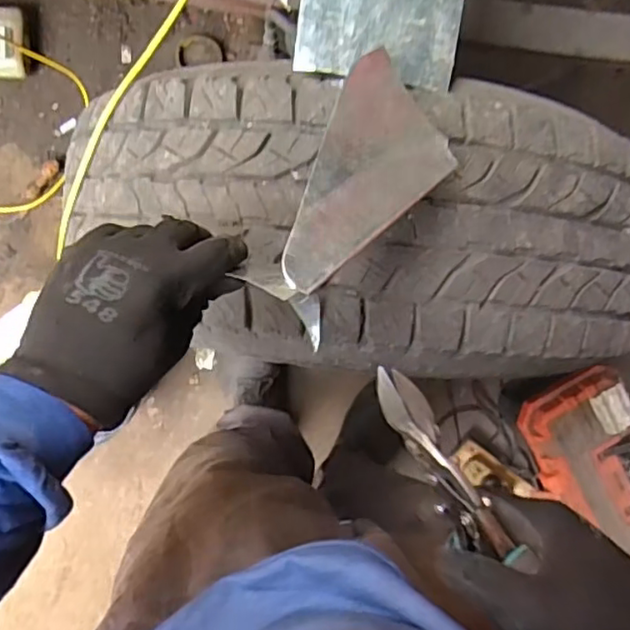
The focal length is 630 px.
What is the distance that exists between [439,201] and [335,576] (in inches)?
11.64

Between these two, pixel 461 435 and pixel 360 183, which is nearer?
pixel 360 183

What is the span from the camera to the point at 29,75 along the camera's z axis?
46.16 inches

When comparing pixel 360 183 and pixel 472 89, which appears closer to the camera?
pixel 360 183

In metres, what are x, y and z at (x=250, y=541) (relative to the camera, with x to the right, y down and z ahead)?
(-0.051, 0.179, 0.496)

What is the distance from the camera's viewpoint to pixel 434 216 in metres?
0.507

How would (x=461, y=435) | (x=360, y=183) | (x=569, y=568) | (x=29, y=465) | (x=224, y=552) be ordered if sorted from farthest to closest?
(x=461, y=435), (x=224, y=552), (x=360, y=183), (x=569, y=568), (x=29, y=465)

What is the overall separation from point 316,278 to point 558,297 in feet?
0.913

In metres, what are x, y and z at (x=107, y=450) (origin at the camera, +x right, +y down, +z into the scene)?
(-0.412, 0.269, 1.245)

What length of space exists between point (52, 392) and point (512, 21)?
0.723 metres

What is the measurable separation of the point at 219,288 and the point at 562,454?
0.880 meters

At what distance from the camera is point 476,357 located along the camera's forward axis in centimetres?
55.7

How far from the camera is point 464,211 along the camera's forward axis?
51.2 cm

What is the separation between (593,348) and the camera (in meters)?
0.600

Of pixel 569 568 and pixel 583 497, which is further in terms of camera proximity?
pixel 583 497

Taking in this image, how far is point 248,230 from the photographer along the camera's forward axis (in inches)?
20.67

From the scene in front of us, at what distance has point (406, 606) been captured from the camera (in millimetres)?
392

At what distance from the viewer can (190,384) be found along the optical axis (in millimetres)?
1247

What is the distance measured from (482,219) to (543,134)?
0.310 ft

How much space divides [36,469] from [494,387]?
107.6 cm

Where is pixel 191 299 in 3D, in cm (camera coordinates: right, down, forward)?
(-7.4, -0.9, 37.5)

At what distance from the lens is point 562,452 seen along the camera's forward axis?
1080 mm

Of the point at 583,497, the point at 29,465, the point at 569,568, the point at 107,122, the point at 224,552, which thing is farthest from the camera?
the point at 583,497
